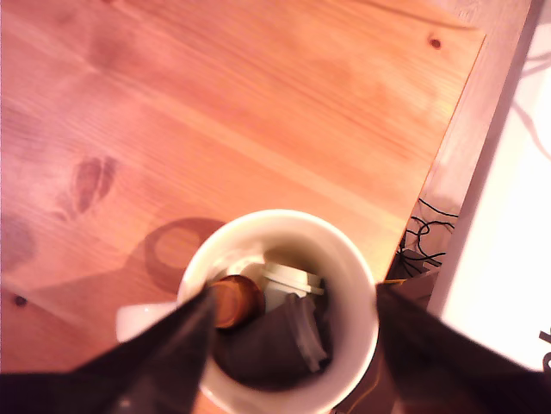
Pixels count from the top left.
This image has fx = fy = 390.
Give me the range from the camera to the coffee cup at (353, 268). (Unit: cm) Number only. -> 17.0
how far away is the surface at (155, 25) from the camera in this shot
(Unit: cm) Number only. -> 26.7
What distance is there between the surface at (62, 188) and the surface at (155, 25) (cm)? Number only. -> 12.6
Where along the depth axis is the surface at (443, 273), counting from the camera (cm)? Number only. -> 25.6
